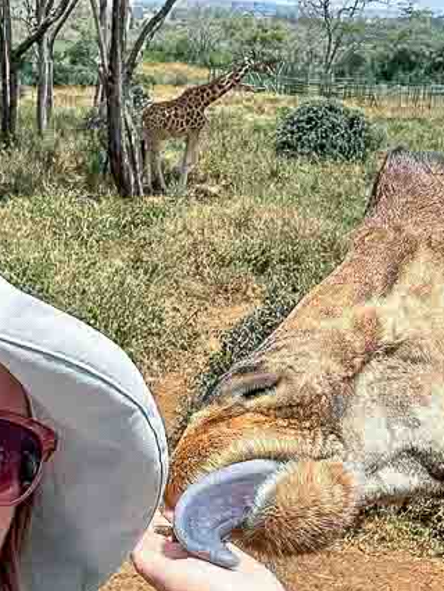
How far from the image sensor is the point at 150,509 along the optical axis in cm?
157

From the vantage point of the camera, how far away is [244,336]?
23.6 feet

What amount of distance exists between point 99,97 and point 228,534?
80.1 feet

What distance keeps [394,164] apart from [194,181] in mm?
13391

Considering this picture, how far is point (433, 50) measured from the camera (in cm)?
5388

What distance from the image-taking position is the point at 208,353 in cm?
793

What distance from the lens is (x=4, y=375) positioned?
144 cm

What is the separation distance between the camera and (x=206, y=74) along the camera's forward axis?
168 ft

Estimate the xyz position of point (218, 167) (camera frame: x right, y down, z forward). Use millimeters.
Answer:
(-57, -2059, 16375)

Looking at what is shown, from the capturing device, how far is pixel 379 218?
2.24 m

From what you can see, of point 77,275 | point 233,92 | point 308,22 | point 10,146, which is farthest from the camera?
point 308,22

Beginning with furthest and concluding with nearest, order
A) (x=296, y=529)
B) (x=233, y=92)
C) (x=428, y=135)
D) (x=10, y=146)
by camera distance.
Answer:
(x=233, y=92) → (x=428, y=135) → (x=10, y=146) → (x=296, y=529)

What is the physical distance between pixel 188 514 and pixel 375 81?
159 ft

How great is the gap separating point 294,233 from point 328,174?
5.76 m

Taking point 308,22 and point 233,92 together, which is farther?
point 308,22

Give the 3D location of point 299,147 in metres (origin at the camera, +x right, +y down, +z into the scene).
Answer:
(1.40, -2.70, 18.66)

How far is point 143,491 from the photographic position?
5.07 feet

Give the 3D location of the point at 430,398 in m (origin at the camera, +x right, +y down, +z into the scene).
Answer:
(0.42, 0.21, 2.06)

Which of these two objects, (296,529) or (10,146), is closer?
(296,529)

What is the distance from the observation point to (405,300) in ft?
6.91

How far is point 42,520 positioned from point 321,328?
714mm

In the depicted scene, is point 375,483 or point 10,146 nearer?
point 375,483

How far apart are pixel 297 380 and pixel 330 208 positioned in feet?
35.2
